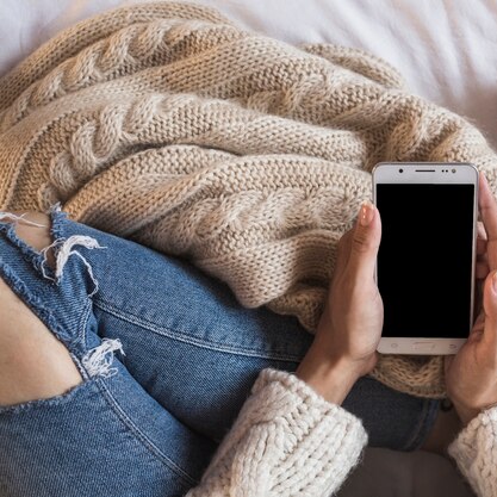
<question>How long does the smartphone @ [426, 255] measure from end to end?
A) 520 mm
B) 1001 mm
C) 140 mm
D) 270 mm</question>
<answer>C)</answer>
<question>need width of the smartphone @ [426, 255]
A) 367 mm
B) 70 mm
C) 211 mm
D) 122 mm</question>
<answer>B)</answer>
